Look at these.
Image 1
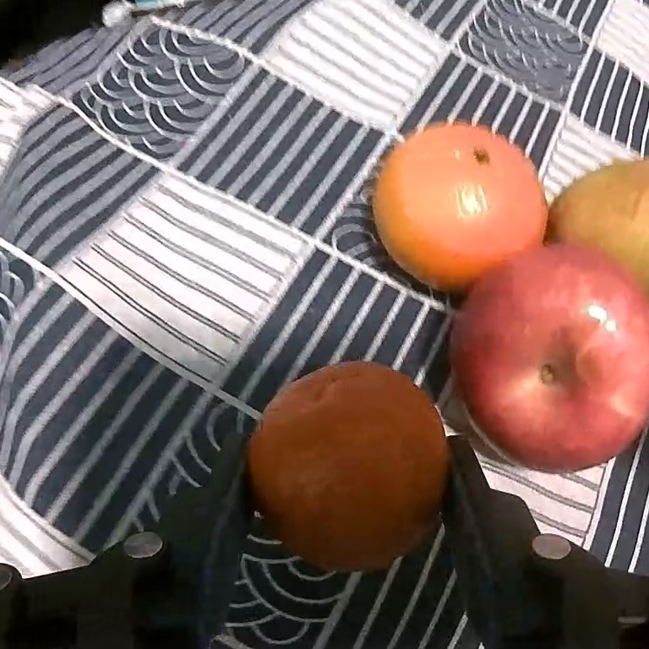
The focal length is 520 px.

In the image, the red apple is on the right.
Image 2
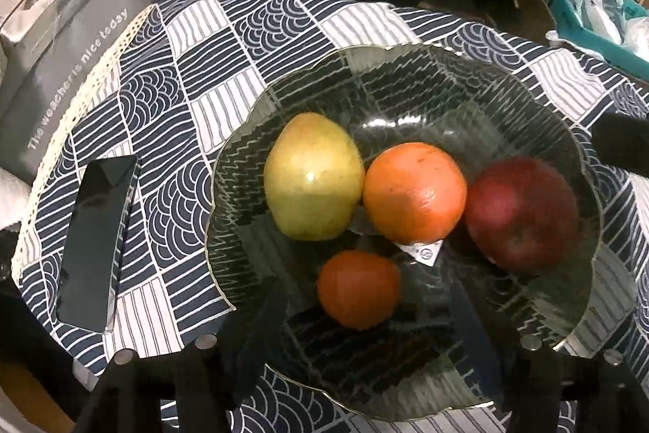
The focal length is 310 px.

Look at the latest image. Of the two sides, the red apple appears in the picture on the right.
